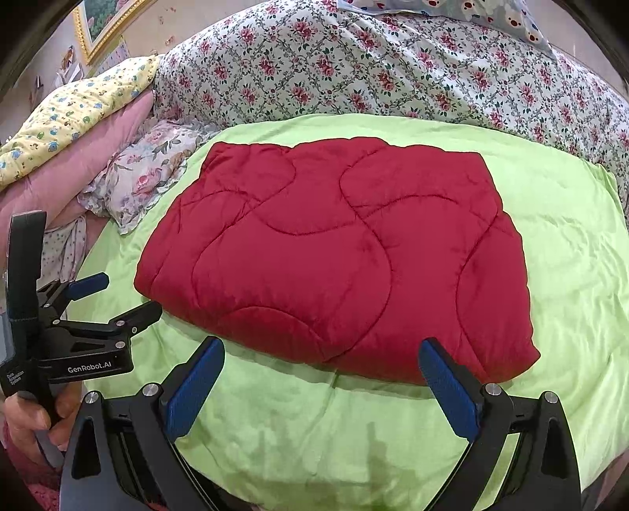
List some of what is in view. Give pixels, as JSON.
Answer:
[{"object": "yellow print cloth", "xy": [78, 106]}]

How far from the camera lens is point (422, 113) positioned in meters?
0.462

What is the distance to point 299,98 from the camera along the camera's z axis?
50.2cm

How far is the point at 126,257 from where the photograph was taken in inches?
16.34

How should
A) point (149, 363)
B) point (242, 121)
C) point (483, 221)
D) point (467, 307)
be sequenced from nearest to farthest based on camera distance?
point (467, 307) → point (483, 221) → point (149, 363) → point (242, 121)

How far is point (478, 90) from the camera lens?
1.194 feet

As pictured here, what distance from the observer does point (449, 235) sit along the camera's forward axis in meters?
0.203

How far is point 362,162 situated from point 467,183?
13.4cm

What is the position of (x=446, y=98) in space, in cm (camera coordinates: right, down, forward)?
(29.7, -39.7, 39.9)

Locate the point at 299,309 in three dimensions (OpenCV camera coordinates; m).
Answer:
(-0.016, 0.034, 0.197)

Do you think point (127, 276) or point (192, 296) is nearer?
point (192, 296)

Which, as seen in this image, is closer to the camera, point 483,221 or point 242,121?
point 483,221

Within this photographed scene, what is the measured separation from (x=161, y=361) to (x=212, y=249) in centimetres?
18.3

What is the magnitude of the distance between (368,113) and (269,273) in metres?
0.516

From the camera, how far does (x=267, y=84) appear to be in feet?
1.558

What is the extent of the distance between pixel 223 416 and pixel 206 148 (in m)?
0.647

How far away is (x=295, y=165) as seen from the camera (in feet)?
1.035

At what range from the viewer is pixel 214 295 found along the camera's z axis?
223 millimetres
